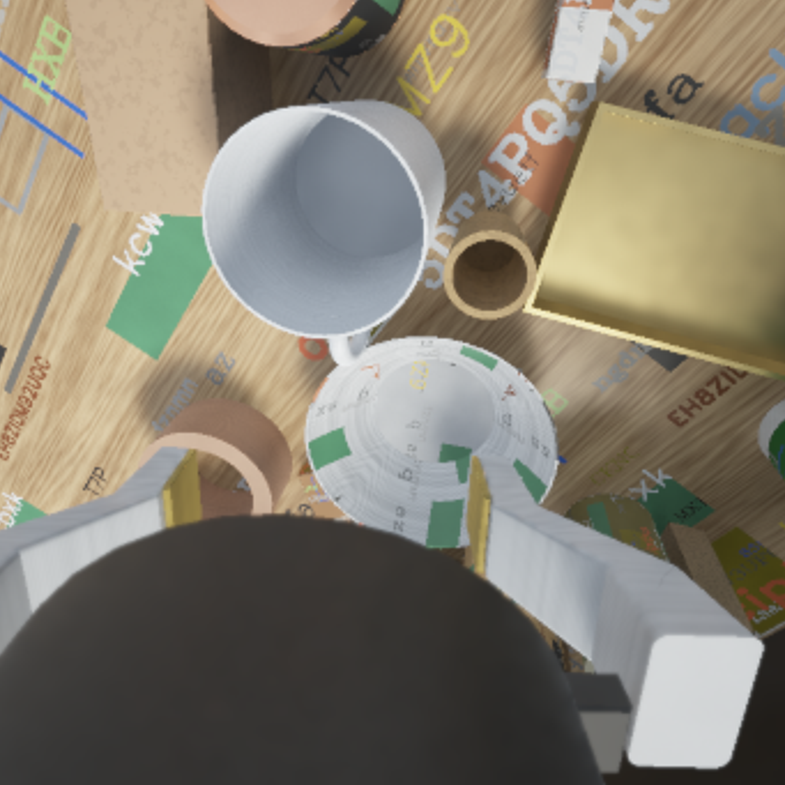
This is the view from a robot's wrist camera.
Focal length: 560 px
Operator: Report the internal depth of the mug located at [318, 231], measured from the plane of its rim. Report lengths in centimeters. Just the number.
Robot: 12
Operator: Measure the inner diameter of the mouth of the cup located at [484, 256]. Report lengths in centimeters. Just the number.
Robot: 4
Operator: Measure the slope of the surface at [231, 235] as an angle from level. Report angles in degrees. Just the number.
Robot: 90
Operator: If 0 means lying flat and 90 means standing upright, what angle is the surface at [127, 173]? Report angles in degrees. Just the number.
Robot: 0
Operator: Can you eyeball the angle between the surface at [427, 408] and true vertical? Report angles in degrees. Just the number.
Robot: 90
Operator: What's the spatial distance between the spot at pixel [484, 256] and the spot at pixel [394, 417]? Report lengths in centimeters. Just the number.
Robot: 14
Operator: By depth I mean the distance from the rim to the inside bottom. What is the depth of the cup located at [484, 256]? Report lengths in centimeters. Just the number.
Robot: 6
